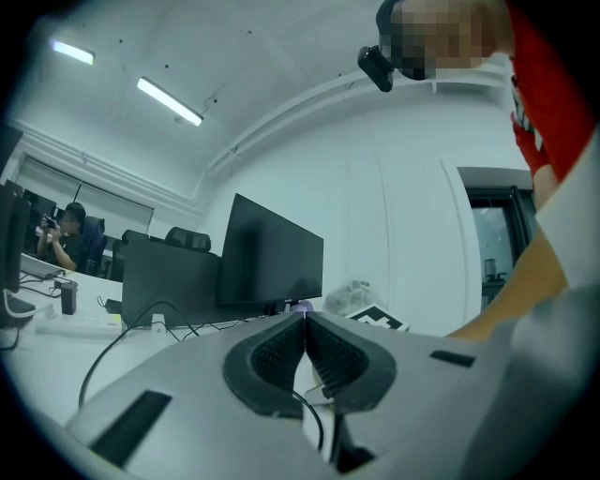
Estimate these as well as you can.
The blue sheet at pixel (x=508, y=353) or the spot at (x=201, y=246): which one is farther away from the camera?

I can't spot any blue sheet.

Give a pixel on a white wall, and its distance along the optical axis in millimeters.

(x=395, y=206), 900 mm

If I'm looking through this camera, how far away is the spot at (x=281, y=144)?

Looks like 1874 mm.

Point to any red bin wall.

No red bin wall in view, so I can't say.

